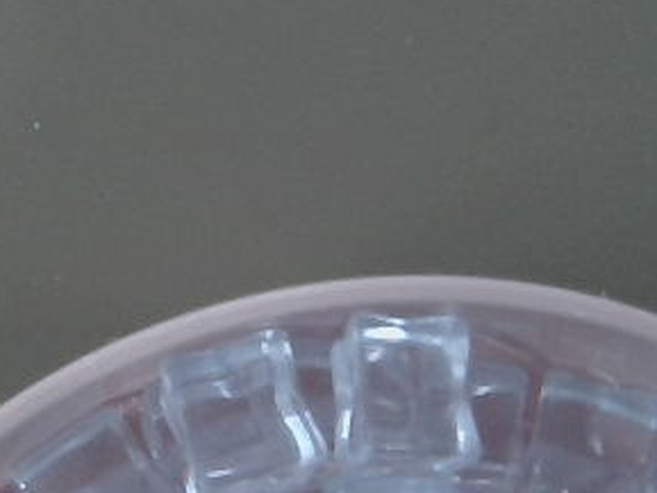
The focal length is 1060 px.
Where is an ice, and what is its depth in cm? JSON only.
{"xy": [596, 432], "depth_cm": 18.5}
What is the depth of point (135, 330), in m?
0.237
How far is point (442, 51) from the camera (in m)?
0.238
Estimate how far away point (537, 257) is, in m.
0.240
